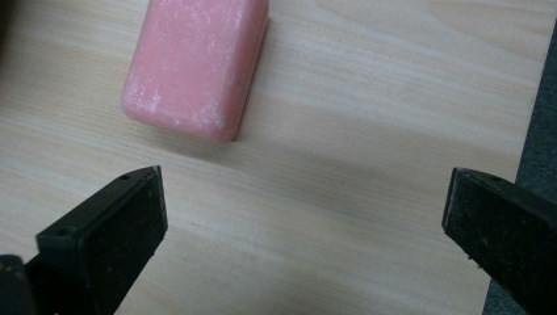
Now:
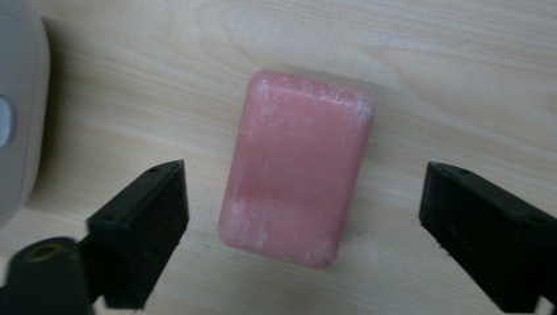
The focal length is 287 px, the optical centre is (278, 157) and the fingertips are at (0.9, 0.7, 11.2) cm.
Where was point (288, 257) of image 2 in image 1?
[178, 120]
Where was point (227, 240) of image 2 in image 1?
[126, 107]
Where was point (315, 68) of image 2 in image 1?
out of view
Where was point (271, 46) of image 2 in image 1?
out of view
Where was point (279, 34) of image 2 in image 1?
out of view
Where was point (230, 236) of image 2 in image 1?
[128, 101]
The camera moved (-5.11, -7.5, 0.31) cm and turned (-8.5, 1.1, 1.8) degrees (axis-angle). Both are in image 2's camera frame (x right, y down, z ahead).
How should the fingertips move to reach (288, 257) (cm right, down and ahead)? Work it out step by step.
In image 1: (178, 120)
Lens distortion: small
Without the rotation = (178, 120) rotated by (8.5, -1.1, -1.8) degrees = (167, 79)
Parallax in y = 79 - 257 = -178 px
Pixels from centre = 79 - 157 = -78 px
Depth = (focal length * move down - pixels from centre * move ahead) / parallax = (287 * (-7.5) - (-78) * 0.31) / (-178) = (-2152.5 - (-24.18)) / (-178) = -2128.32 / (-178) = 12.0 cm
Right of the camera = (x - centre x) * depth / focal length = (288 - 278) * 12.0 / 287 = 0.4 cm
Down from the camera = (y - centre y) * depth / focal length = (257 - 157) * 12.0 / 287 = 4.2 cm
From the fingertips = (right, down, depth) - fingertips = (0.4, 4.2, 12.0) - (0.9, 0.7, 11.2) = (-0.5, 3.5, 0.8) cm
Between the fingers? no
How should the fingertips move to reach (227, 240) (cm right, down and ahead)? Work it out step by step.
In image 1: (126, 107)
Lens distortion: small
Without the rotation = (126, 107) rotated by (8.5, -1.1, -1.8) degrees = (111, 66)
Parallax in y = 66 - 240 = -174 px
Pixels from centre = 66 - 157 = -91 px
Depth = (focal length * move down - pixels from centre * move ahead) / parallax = (287 * (-7.5) - (-91) * 0.31) / (-174) = (-2152.5 - (-28.21)) / (-174) = -2124.29 / (-174) = 12.2 cm
Right of the camera = (x - centre x) * depth / focal length = (227 - 278) * 12.2 / 287 = -2.2 cm
Down from the camera = (y - centre y) * depth / focal length = (240 - 157) * 12.2 / 287 = 3.5 cm
From the fingertips = (right, down, depth) - fingertips = (-2.2, 3.5, 12.2) - (0.9, 0.7, 11.2) = (-3.1, 2.8, 1.0) cm
Between the fingers? no
